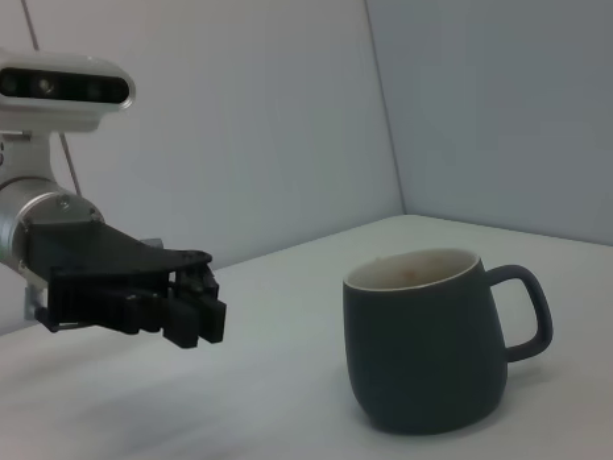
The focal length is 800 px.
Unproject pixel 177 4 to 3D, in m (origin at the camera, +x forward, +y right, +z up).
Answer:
(0.891, -0.140, 0.245)

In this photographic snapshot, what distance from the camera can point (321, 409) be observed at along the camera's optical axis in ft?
1.661

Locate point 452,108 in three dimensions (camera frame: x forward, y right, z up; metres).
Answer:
(0.874, 0.160, 0.133)

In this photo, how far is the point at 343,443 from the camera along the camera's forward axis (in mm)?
455

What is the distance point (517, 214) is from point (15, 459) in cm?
52.8

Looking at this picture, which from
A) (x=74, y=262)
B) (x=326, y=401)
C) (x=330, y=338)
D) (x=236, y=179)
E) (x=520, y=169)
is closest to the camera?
(x=74, y=262)

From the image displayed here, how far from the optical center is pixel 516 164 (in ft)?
2.631

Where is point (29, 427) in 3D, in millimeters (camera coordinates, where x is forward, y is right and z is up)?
(572, -195, -140)

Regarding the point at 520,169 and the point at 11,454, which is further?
the point at 520,169

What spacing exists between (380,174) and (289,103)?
0.152 meters

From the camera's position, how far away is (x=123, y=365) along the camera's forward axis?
26.18 inches

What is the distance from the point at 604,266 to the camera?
0.665 m

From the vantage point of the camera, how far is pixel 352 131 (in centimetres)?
99.3

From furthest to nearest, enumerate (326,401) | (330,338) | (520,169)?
(520,169)
(330,338)
(326,401)

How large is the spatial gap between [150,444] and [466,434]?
200 millimetres

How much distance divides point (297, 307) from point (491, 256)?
19.5 cm

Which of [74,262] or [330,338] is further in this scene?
[330,338]

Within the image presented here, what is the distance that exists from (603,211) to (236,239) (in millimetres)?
422

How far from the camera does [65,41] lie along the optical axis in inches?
33.43

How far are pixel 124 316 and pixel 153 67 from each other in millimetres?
538

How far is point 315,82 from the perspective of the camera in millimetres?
967

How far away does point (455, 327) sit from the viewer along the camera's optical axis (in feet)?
1.429
